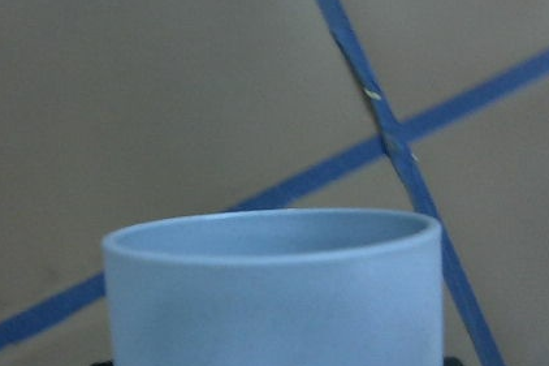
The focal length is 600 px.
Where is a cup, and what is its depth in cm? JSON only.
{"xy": [279, 332], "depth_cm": 11.8}
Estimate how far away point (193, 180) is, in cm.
22.4
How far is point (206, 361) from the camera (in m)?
0.118
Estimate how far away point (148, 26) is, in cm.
22.6
